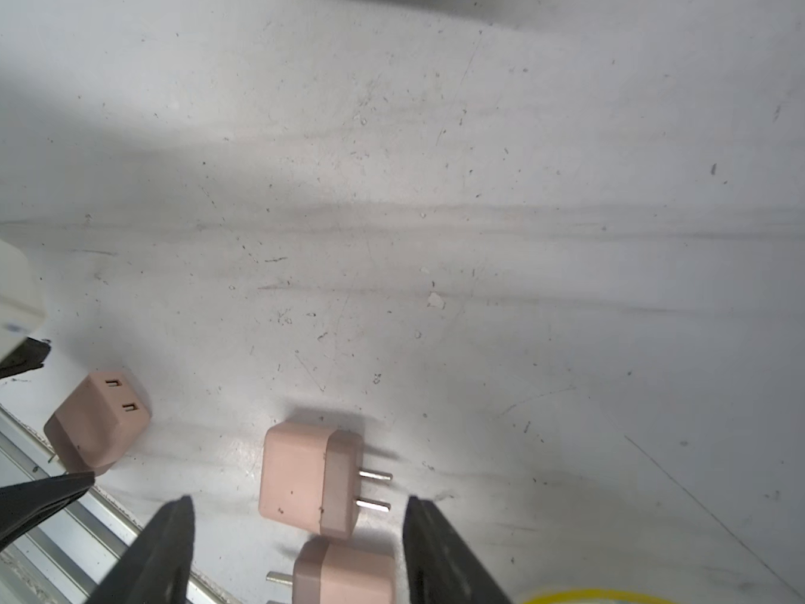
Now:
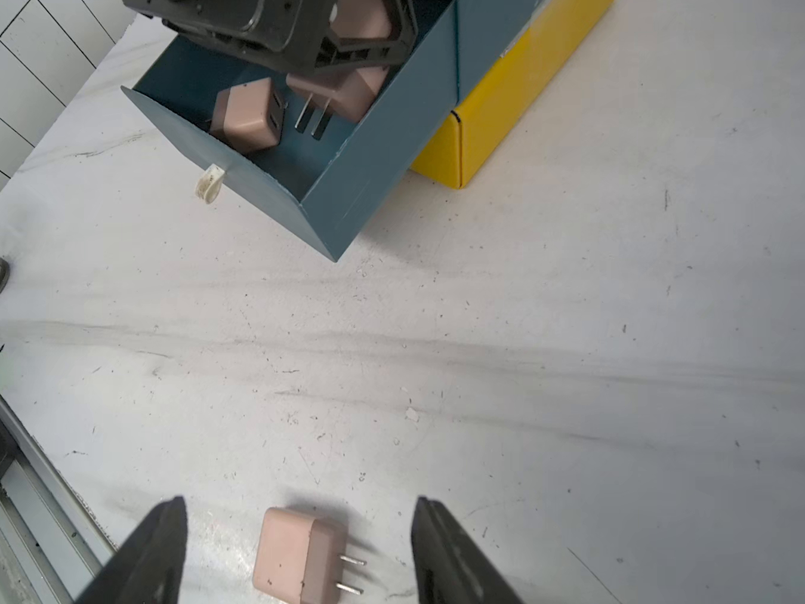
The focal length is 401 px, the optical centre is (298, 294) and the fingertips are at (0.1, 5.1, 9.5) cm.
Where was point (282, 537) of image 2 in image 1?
[291, 460]
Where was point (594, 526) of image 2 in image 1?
[657, 410]
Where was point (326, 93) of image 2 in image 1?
out of view
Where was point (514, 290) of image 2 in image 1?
[569, 128]
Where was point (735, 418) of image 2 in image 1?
out of view
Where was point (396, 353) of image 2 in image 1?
[413, 225]
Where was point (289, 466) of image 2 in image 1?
[286, 374]
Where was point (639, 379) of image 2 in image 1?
[727, 233]
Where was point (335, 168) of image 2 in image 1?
out of view
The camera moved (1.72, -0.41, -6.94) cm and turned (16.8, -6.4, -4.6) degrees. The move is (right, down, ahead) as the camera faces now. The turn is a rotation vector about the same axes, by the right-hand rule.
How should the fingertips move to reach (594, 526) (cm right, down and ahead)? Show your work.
Same point in image 1: (657, 410)
Lens distortion: small
Without the rotation = (657, 410) rotated by (-16.8, 6.4, 4.6) degrees = (803, 623)
Shift in x = 803 - 594 = 209 px
Pixels from centre = 803 - 298 = 505 px
Depth = (focal length * move right - pixels from centre * move ahead) / shift = (401 * 1.72 - 505 * (-6.94)) / 209 = (689.72 - (-3504.7)) / 209 = 4194.42 / 209 = 20.1 cm
Right of the camera ~ 14.9 cm
Down from the camera ~ 10.9 cm
From the fingertips = (right, down, depth) - fingertips = (14.9, 10.9, 20.1) - (0.1, 5.1, 9.5) = (14.8, 5.8, 10.6) cm
Would closing now pinch that exact spot? no
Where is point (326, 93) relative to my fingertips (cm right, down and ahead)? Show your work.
Same point in image 1: out of view, so can't triangulate
Depth ~ 21.8 cm
Right of the camera ~ 1.5 cm
Down from the camera ~ -10.2 cm
From the fingertips = (right, down, depth) - fingertips = (1.5, -10.2, 21.8) - (0.1, 5.1, 9.5) = (1.4, -15.3, 12.3) cm
Would closing now pinch that exact spot? no
